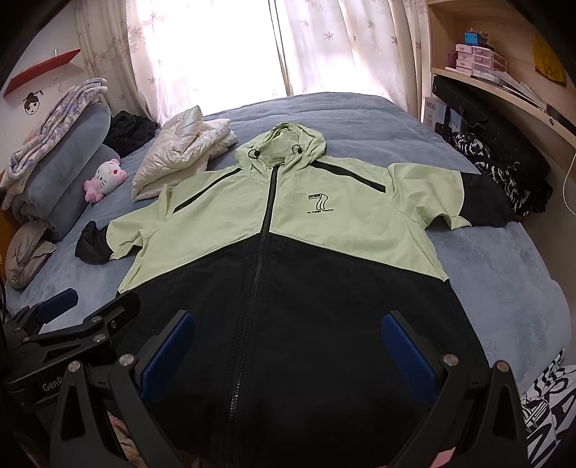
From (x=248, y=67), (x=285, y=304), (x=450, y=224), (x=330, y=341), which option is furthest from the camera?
(x=248, y=67)

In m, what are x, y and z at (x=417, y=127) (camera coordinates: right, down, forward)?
(0.479, -0.451, 0.630)

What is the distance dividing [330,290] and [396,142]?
544 mm

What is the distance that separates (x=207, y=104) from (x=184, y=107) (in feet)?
0.582

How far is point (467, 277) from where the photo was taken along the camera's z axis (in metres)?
0.244

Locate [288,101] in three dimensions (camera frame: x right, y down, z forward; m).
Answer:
(-0.002, -0.799, 1.013)

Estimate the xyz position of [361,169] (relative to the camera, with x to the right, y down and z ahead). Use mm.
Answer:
(167, -183, 468)

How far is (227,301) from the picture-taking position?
27.9 centimetres

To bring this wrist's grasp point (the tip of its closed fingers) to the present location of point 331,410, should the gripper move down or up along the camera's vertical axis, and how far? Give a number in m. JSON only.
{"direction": "down", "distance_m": 0.121}

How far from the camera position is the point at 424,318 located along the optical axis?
212 mm

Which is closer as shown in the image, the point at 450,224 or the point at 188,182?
the point at 450,224

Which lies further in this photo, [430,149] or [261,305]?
[430,149]

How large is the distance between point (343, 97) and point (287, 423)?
1.271 m

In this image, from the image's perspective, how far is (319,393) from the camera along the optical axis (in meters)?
0.183

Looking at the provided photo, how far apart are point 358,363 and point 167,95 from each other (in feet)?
5.552

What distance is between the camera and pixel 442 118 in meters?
0.840

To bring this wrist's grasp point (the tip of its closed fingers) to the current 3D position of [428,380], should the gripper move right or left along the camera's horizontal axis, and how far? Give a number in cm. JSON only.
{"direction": "right", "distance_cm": 5.1}

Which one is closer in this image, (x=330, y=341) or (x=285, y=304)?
(x=330, y=341)

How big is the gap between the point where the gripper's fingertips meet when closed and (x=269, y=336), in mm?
131

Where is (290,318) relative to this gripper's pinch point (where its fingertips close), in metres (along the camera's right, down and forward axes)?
(0.001, 0.048, 0.126)

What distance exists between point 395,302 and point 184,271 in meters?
0.313

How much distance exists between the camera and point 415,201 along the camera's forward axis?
0.341 m

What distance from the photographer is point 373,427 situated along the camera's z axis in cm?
14.5

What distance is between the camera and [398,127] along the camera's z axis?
628 millimetres

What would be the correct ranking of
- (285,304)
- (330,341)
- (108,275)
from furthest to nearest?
(108,275) > (285,304) > (330,341)

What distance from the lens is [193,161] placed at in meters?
0.512

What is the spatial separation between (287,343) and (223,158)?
58.7 cm
